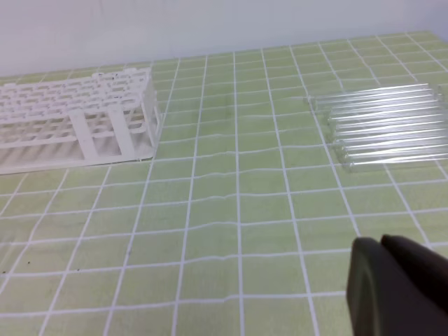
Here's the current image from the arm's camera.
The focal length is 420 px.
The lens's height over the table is 9.5 in.
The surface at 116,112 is 2.4 in above the table.
